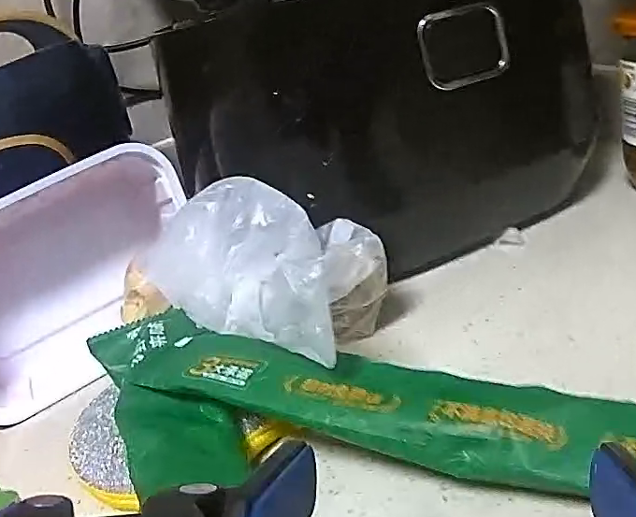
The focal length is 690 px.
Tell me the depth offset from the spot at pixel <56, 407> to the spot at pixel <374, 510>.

About -14.4 cm.

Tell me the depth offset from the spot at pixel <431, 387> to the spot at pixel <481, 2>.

About 9.3 cm.

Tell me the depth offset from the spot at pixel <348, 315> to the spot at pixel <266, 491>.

About -22.8 cm.

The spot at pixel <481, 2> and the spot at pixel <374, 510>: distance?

About 25.5 cm.

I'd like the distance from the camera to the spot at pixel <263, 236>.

About 31.0 cm.

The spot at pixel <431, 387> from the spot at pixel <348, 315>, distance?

About 9.3 cm.

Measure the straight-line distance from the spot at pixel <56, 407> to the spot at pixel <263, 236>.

About 17.7 cm.

